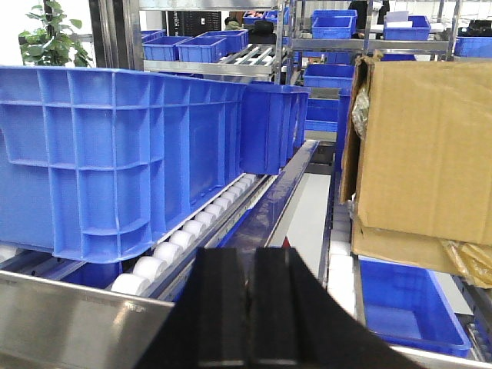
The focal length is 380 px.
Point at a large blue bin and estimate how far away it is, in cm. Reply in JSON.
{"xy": [115, 154], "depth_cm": 35.1}
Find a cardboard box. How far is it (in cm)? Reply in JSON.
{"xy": [423, 145], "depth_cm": 38.7}
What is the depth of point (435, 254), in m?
0.406
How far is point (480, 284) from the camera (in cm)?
38.7
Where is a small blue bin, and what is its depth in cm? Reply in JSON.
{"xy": [407, 304], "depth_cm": 127.6}
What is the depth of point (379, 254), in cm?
42.7
